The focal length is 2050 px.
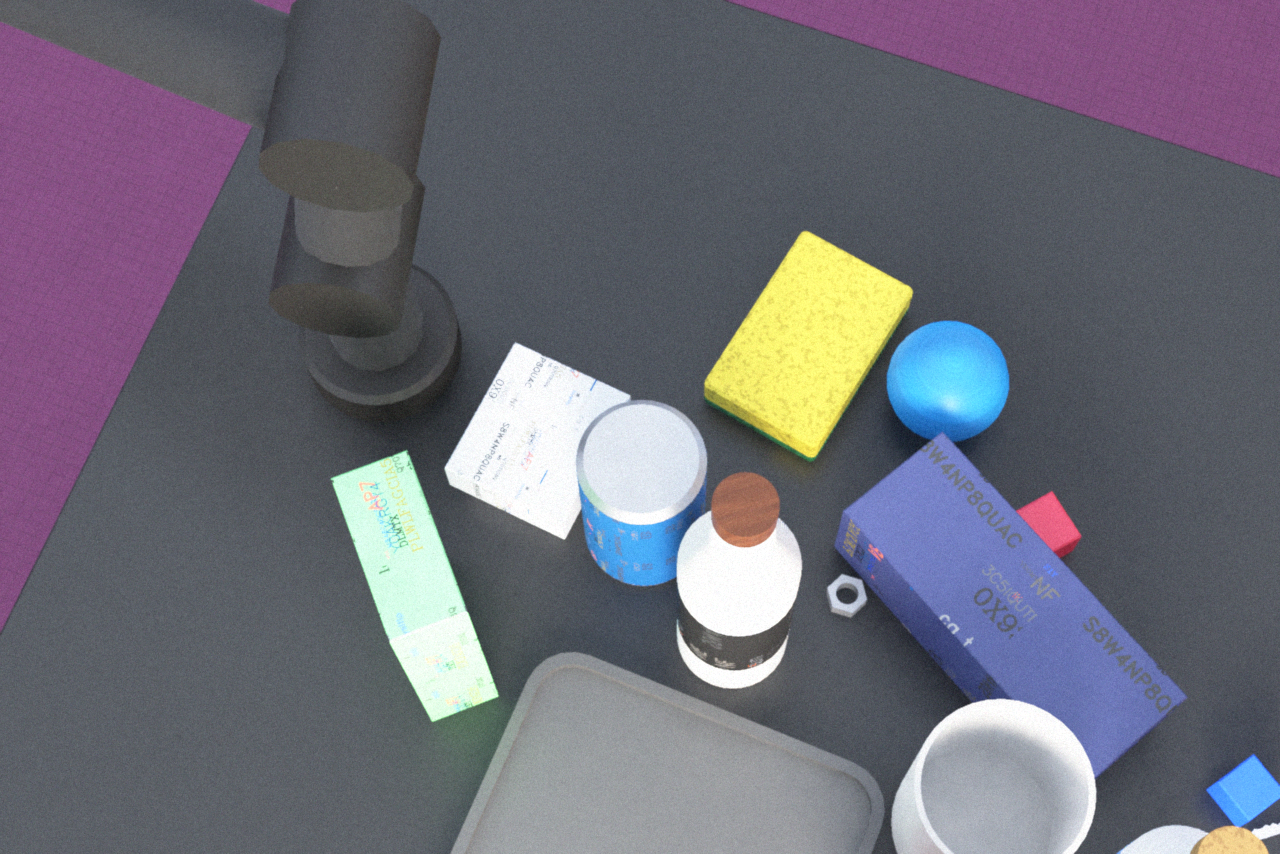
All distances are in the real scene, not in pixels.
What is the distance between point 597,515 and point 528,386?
13.1 cm

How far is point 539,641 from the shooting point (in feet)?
3.675

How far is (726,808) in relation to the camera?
1085 millimetres

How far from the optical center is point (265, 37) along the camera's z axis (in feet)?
2.935

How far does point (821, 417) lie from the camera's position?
113.3 cm

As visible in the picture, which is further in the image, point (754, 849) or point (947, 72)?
point (947, 72)

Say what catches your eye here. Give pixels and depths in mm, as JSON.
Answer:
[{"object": "nut", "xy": [852, 585], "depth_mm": 1120}, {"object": "sponge", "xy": [807, 345], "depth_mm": 1148}]

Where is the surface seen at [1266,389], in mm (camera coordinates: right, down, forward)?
(355, -21, 1163)

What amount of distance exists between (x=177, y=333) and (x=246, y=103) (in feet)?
1.030

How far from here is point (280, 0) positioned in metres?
2.186

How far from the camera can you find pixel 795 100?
4.040 ft

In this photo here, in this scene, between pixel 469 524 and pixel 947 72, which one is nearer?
pixel 469 524

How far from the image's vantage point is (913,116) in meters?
1.226

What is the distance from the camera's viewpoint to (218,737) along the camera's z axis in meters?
1.105

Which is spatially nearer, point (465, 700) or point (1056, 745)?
point (1056, 745)

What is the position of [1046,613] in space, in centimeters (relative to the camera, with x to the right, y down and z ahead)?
(20.8, 9.6, 105.2)

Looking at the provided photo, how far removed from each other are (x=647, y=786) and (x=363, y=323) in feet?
0.941

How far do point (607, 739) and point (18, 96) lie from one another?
1.332m
